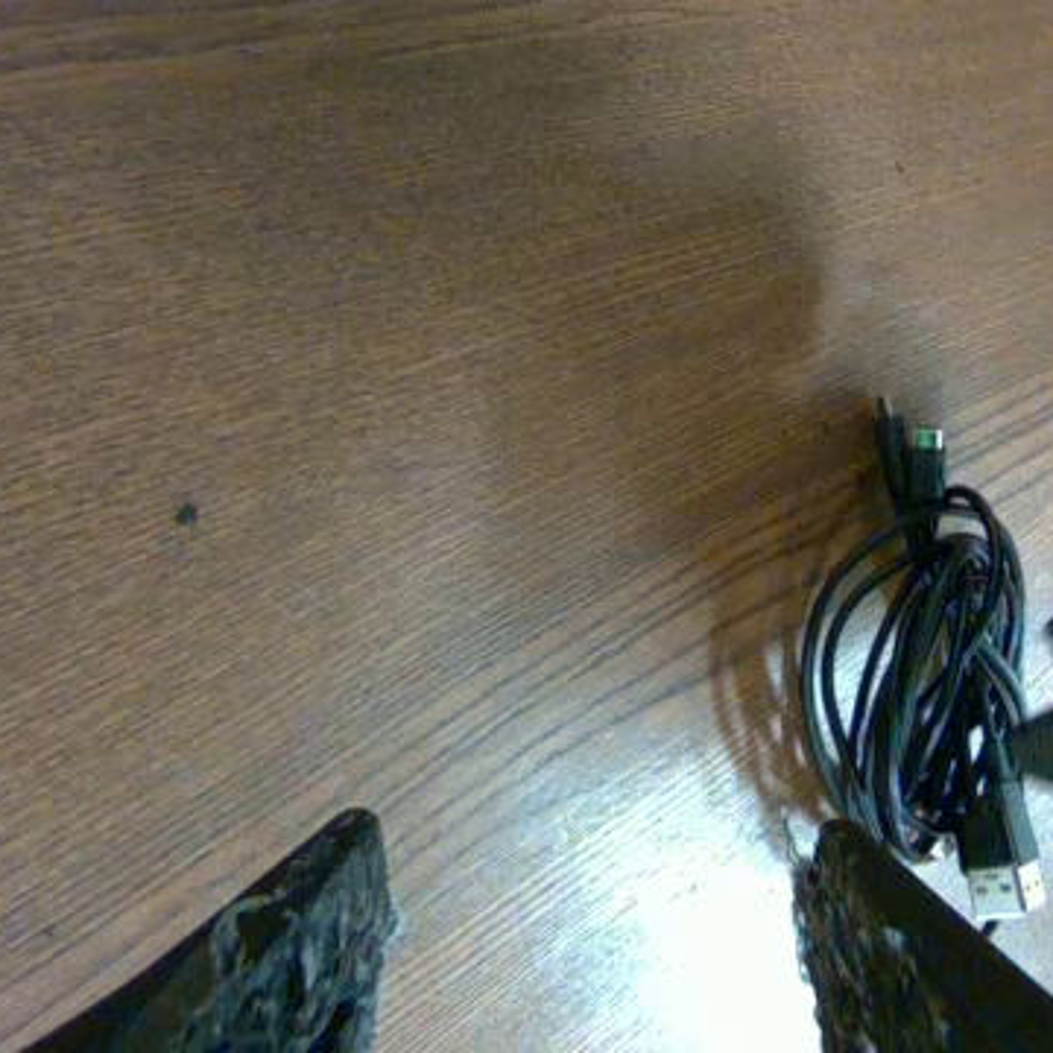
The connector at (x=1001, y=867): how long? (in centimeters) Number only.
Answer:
3.8
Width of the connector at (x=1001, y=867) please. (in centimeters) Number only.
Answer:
2.0
